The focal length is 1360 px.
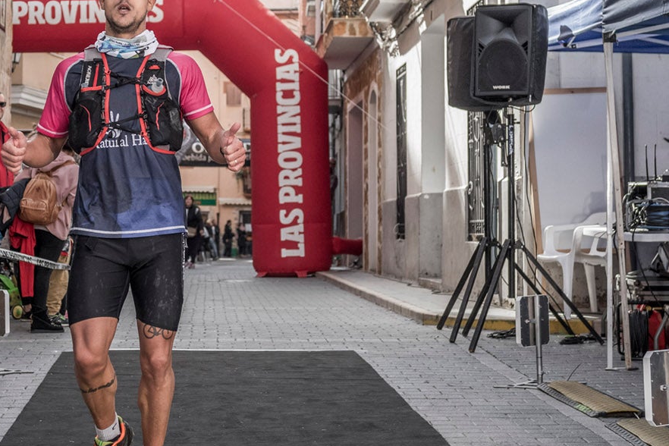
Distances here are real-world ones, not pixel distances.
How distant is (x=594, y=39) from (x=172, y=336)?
20.8 ft

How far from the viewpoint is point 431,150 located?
727 inches

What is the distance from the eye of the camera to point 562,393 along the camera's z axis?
326 inches

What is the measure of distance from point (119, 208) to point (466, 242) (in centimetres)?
1090

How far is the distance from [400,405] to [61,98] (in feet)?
11.2

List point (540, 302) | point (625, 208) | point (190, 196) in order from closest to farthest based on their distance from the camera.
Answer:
point (540, 302) → point (625, 208) → point (190, 196)

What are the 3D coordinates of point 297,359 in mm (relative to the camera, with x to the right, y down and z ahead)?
(-272, 982, 9972)

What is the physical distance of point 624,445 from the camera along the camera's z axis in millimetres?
6616

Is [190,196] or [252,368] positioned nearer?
[252,368]

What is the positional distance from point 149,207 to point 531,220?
856 centimetres

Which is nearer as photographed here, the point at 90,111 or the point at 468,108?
the point at 90,111

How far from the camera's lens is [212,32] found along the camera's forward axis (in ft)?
66.2

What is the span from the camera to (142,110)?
16.2 ft

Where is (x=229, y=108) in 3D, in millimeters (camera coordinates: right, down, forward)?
(-5478, -5955, 70811)

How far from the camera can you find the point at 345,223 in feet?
100

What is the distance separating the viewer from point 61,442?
21.1 ft

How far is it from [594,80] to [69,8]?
445 inches

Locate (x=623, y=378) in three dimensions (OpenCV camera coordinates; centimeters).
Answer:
(183, 98, 900)

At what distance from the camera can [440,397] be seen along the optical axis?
814 centimetres

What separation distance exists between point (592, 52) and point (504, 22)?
1919 millimetres

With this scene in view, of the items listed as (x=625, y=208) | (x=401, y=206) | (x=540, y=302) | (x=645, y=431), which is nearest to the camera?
(x=645, y=431)

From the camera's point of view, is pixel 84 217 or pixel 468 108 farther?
pixel 468 108

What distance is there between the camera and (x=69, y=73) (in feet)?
16.5
